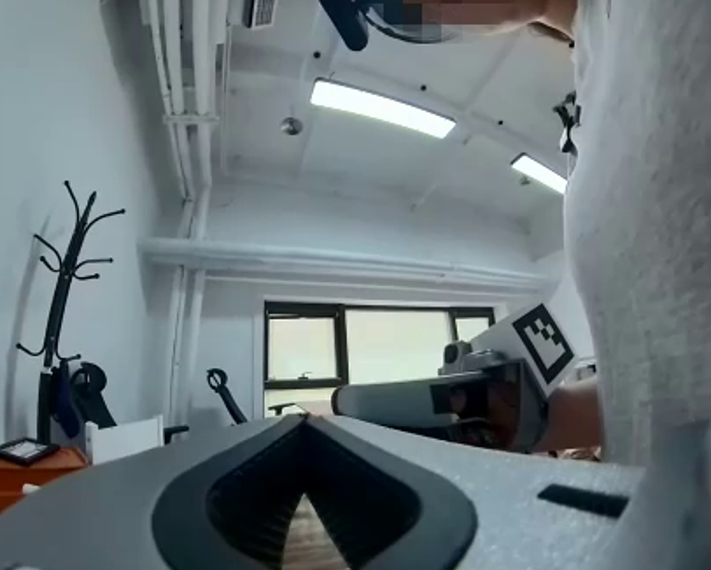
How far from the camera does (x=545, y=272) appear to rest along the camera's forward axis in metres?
4.309

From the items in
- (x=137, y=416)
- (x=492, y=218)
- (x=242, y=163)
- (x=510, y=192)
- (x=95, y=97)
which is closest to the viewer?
(x=95, y=97)

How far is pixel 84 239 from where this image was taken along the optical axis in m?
0.967

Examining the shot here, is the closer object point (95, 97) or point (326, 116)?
point (95, 97)

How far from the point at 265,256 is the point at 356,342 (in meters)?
1.556

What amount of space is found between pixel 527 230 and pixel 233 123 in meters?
5.083

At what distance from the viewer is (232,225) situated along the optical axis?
2.442 metres

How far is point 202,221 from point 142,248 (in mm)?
574

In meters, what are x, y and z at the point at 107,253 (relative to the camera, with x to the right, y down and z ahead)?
(-1.564, -0.212, 1.230)

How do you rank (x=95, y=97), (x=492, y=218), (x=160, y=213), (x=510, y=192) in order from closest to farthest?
(x=95, y=97) < (x=160, y=213) < (x=510, y=192) < (x=492, y=218)

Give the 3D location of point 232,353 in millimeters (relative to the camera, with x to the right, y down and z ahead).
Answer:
(-1166, 664, 2288)

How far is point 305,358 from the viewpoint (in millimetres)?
2842

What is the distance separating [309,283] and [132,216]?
1.820m

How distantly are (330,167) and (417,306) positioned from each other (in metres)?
2.124

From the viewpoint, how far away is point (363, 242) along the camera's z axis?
119.30 inches

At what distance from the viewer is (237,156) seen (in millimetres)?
2618

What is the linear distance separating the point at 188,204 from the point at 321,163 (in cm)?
158.1

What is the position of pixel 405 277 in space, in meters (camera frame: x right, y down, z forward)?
(0.557, -0.078, 2.958)

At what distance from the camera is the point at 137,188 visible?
1576mm

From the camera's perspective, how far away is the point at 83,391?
782 mm

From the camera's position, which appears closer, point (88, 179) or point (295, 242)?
point (88, 179)

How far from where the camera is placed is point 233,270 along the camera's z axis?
7.934 ft

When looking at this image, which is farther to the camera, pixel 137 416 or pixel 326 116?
pixel 326 116
